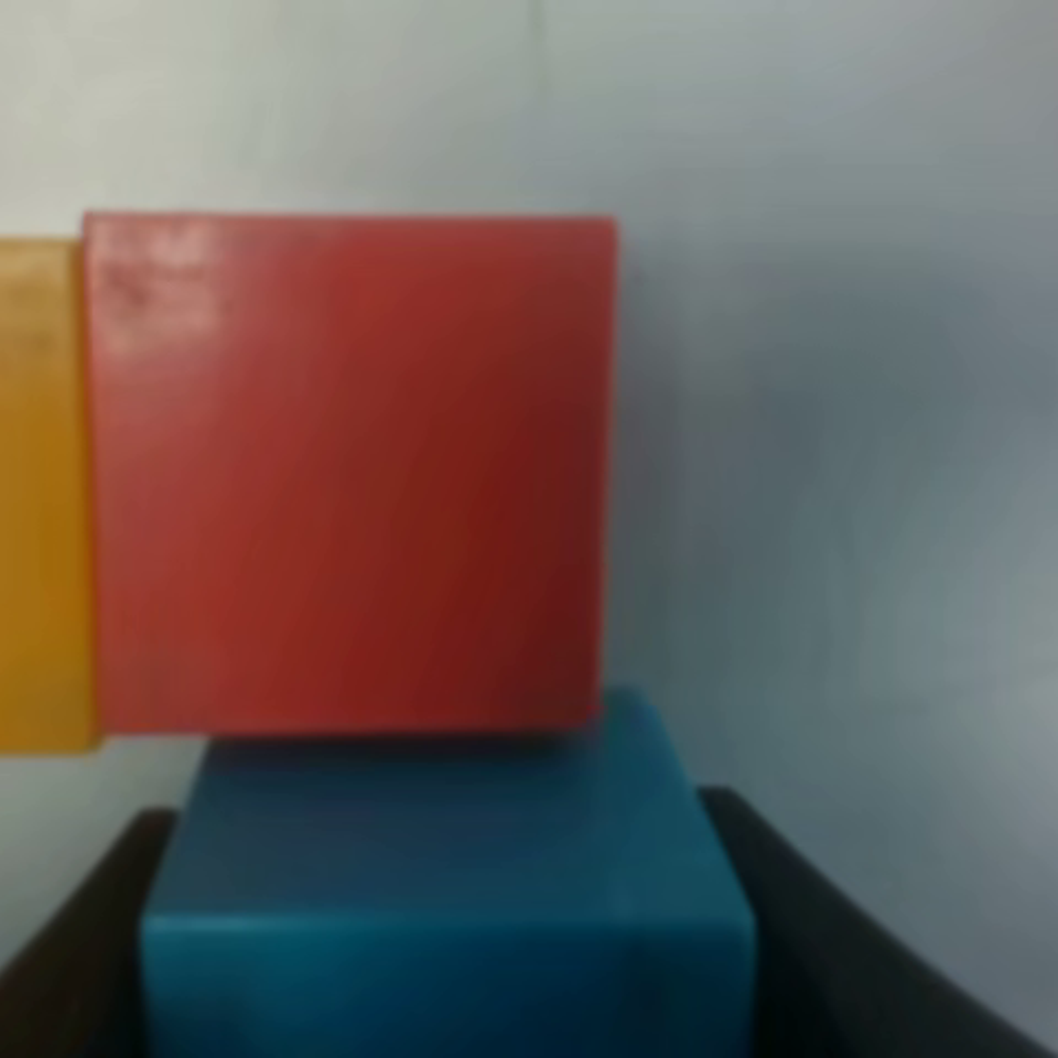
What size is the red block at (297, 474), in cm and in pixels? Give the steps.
Real span ≈ 3.9 cm
Endpoints: (93, 473), (607, 477)
Apparent span = sqrt((607 - 93)^2 + (477 - 473)^2) = 514 px
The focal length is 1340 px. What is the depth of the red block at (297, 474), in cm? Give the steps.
Depth = focal length * real span / apparent span = 1340 * 3.9 / 514 = 10.2 cm
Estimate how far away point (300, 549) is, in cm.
10.3
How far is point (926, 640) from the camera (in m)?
0.15
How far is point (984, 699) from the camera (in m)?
0.15
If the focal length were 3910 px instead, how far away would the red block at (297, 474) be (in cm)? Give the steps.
Depth = focal length * real span / apparent span = 3910 * 3.9 / 514 = 29.7 cm
